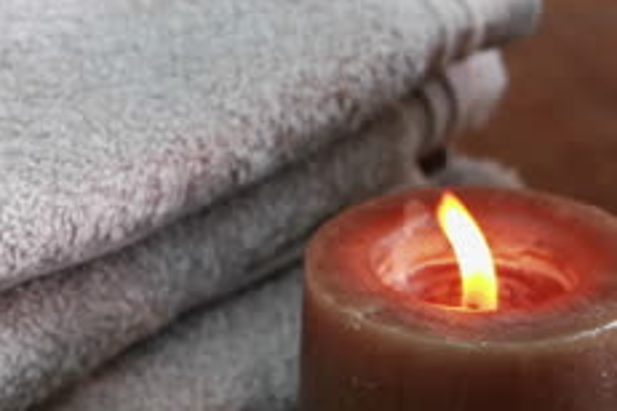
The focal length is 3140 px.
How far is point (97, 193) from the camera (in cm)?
69.2
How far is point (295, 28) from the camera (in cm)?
75.0
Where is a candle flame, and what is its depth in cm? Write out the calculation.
Position in the image: (468, 254)
Opposite edges: (447, 193), (490, 308)
Apparent size = √((490 - 447)² + (308 - 193)²) = 123 px
Actual size ≈ 2.6 cm
Depth = focal length × actual size / apparent size = 3140 × 2.6 / 123 = 66.4 cm
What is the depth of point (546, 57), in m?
0.900
